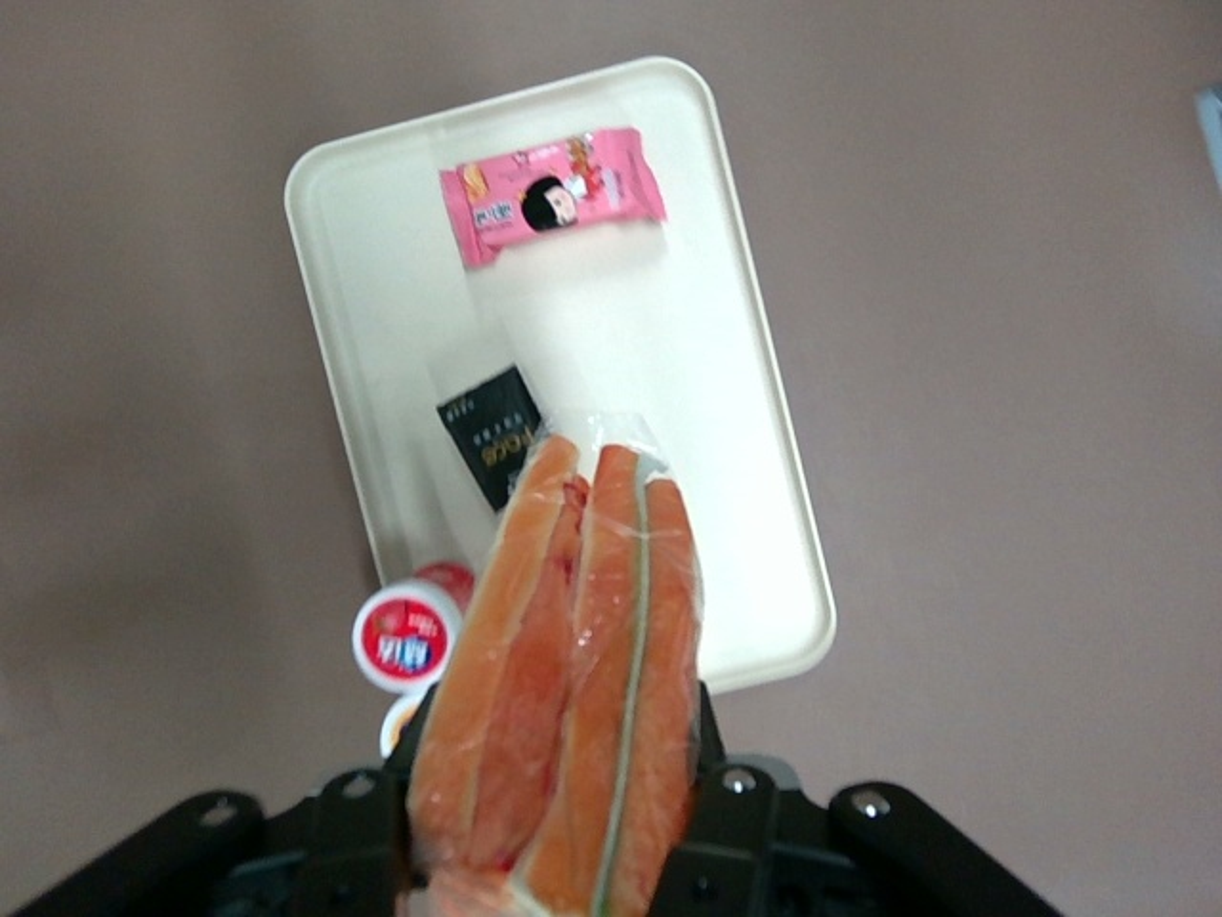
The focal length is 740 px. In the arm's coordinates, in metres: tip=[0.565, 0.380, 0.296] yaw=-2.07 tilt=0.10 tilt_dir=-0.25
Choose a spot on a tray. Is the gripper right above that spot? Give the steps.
Tray: pixel (743, 438)
Where the gripper would land: (573, 712)
Gap right in the image ≈ 0.078 m
Gap up in the image ≈ 0.054 m
Image right, in the arm's axes = (cos(yaw), sin(yaw)) = (cos(-2.07), sin(-2.07)) = (-0.479, -0.878)
Image up, in the arm's axes = (-sin(yaw), cos(yaw)) = (0.878, -0.479)
Move = gap right × image right + gap up × image up = 0.078 × (-0.479, -0.878) + 0.054 × (0.878, -0.479) = (0.010, -0.094) m
Goal = tip + move = (0.565, 0.380) + (0.010, -0.094) = (0.575, 0.286) m
Length of the move = √(0.010² + (-0.094)²) = 0.095 m
Lined up (within 0.02 m)? 0.095 ≥ 0.02, so no
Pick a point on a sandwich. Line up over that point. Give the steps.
Sandwich: pixel (564, 669)
Where the gripper would land: (573, 712)
Gap right in the image ≈ 0.001 m
Gap up in the image ≈ 0.017 m
Image right, in the arm's axes = (cos(yaw), sin(yaw)) = (cos(-2.07), sin(-2.07)) = (-0.479, -0.878)
Image up, in the arm's axes = (-sin(yaw), cos(yaw)) = (0.878, -0.479)
Move = gap right × image right + gap up × image up = 0.001 × (-0.479, -0.878) + 0.017 × (0.878, -0.479) = (0.014, -0.009) m
Goal = tip + move = (0.565, 0.380) + (0.014, -0.009) = (0.579, 0.371) m
Length of the move = √(0.014² + (-0.009)²) = 0.017 m
Lined up before the move (within 0.02 m)? 0.017 < 0.02, so yes
